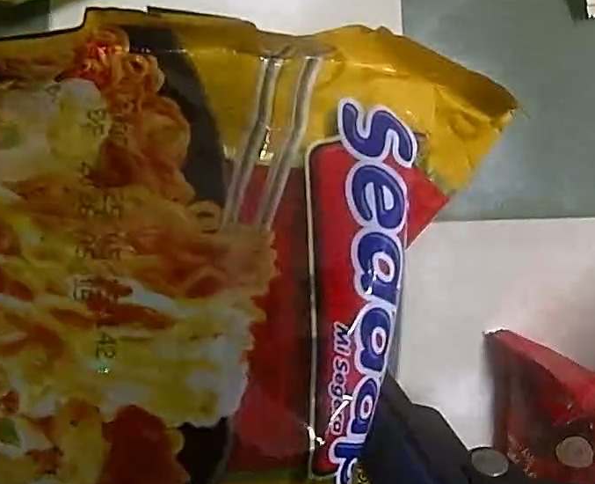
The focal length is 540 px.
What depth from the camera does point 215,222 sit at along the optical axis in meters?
0.081

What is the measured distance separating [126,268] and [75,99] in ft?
0.091

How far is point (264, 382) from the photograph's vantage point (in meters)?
0.081

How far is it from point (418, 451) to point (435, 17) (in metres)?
0.105

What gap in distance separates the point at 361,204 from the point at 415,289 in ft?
0.175

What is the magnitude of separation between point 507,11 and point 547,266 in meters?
0.073

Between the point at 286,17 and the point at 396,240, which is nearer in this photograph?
the point at 396,240

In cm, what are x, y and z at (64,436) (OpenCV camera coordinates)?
(-3.3, 3.0, 7.1)

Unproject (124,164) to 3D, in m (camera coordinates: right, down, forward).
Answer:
(-0.026, -0.012, 0.078)

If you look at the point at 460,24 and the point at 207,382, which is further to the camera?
the point at 460,24

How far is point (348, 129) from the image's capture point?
0.089 m

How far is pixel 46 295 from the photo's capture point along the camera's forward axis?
0.236 ft

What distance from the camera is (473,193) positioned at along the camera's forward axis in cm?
13.8

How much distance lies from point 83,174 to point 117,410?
36mm

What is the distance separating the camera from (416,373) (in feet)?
0.448

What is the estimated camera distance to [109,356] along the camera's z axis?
0.074 m

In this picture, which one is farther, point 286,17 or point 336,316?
point 286,17

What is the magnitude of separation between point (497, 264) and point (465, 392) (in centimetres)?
3.5

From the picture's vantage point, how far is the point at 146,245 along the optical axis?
77 millimetres

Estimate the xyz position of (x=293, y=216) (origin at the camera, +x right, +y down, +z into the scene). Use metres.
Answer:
(-0.001, -0.004, 0.084)

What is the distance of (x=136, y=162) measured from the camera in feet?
0.256
